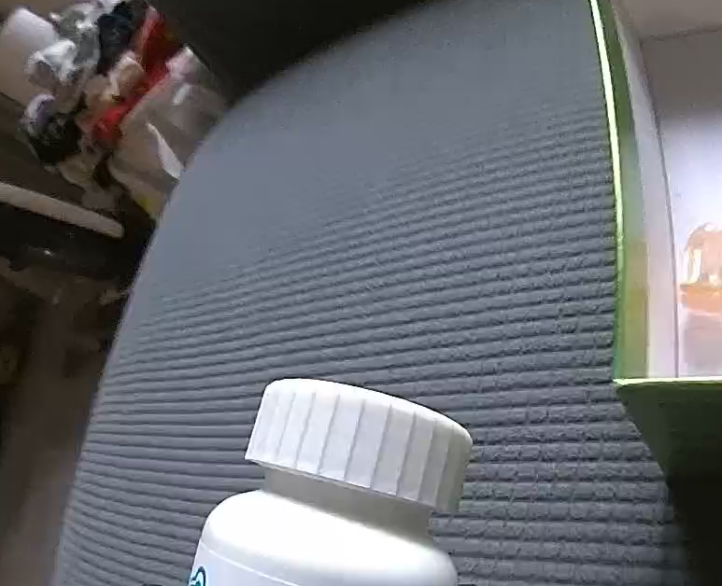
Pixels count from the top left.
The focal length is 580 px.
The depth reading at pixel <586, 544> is 14.5 cm.
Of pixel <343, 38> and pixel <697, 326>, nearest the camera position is pixel <697, 326>.
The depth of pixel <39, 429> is 161.8 cm.
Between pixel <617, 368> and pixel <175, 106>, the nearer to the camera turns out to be pixel <617, 368>.
